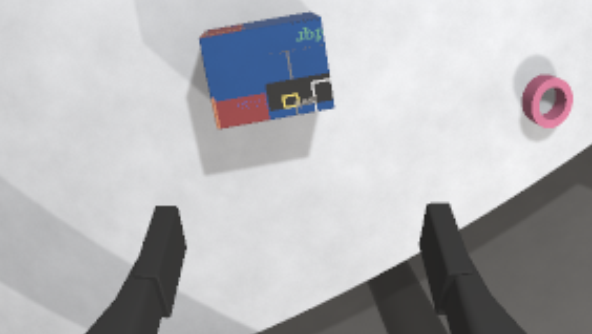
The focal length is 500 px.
the surface at (276, 206) vs the box seen at (267, 70) nearer:
The box seen at (267, 70).
the surface at (525, 95) depth from viewpoint:
42.8cm.
depth difference (the surface at (166, 326) farther than the surface at (185, 59)):
9.6cm.
the surface at (267, 263) distance from lens:
47.1cm.
the surface at (318, 164) depth value:
43.8cm.
